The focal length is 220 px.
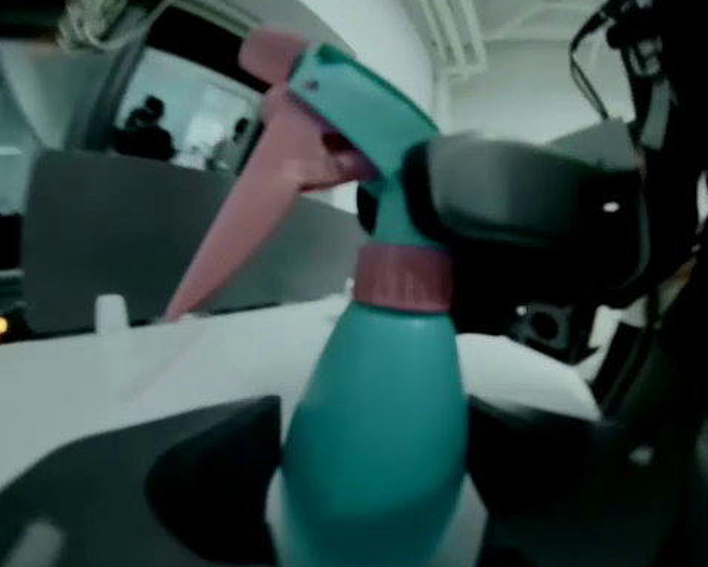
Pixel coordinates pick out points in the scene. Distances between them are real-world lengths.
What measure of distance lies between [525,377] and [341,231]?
51.2 cm

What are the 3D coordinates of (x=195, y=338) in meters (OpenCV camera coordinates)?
(-0.224, 0.077, 0.275)

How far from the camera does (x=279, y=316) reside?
0.42m

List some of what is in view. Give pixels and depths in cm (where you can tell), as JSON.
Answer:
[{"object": "pink collar", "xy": [403, 279]}, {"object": "spray bottle", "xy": [376, 456], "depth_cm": 5.9}]

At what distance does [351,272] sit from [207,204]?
0.42 m

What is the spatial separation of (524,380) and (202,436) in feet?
1.21

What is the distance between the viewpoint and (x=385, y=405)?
6.1 centimetres

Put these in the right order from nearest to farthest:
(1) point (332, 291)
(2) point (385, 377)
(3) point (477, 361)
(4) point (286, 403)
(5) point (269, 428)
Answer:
1. (2) point (385, 377)
2. (5) point (269, 428)
3. (4) point (286, 403)
4. (3) point (477, 361)
5. (1) point (332, 291)

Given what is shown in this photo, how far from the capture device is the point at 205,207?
0.31 meters

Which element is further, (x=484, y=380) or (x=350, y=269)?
(x=350, y=269)

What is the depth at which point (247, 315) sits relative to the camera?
39.9cm

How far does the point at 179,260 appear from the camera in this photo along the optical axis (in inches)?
11.68

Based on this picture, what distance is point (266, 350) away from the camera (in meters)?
0.28

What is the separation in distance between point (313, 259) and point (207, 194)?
26.9cm

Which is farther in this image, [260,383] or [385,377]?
[260,383]

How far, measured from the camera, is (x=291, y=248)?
18.37 inches

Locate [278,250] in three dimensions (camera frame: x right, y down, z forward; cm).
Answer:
(-15.5, -6.8, 44.2)

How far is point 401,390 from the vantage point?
0.06m
